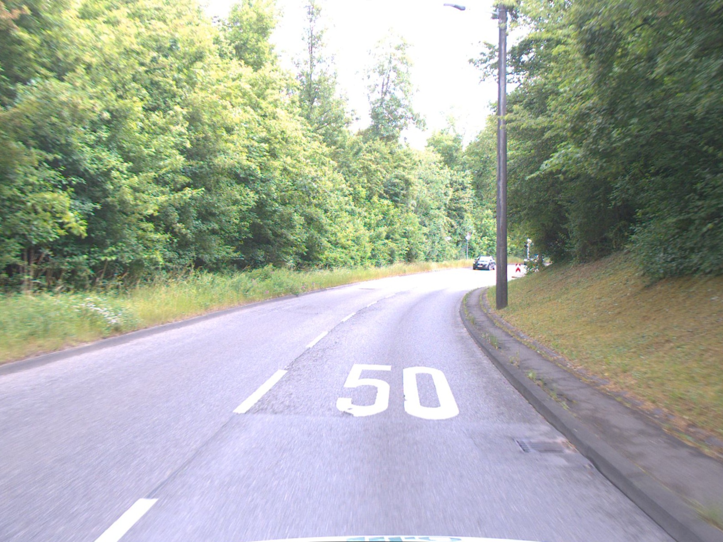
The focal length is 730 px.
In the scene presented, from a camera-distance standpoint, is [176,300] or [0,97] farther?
[176,300]

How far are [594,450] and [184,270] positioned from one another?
17419 millimetres

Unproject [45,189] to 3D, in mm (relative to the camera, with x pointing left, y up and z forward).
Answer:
(6024, 1485, 13940)

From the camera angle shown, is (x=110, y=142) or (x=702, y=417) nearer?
(x=702, y=417)

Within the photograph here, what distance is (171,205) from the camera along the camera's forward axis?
18.1m

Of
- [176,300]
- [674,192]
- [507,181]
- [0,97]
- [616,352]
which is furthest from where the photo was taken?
[507,181]

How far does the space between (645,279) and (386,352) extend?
669 centimetres

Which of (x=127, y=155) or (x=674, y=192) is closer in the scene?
(x=674, y=192)

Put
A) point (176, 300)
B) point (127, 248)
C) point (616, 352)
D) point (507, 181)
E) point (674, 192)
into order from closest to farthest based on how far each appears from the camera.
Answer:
1. point (616, 352)
2. point (674, 192)
3. point (127, 248)
4. point (176, 300)
5. point (507, 181)

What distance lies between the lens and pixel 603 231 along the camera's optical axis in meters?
26.4

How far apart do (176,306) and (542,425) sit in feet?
38.8

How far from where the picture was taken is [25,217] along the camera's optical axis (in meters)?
12.9

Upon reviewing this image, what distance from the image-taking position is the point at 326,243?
3996cm

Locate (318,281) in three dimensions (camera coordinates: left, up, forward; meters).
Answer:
(2.10, -0.47, 35.56)

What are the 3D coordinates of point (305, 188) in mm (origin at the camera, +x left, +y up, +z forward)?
(2263, 3208, 29682)

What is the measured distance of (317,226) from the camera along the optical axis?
120 feet

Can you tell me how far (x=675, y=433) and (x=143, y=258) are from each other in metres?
14.5

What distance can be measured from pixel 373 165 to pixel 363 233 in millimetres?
14230

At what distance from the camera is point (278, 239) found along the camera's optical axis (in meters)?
34.8

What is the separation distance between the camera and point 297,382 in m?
9.89

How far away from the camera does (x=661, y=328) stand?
11469 millimetres

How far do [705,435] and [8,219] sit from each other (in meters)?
11.8

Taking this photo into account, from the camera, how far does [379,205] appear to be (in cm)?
5437
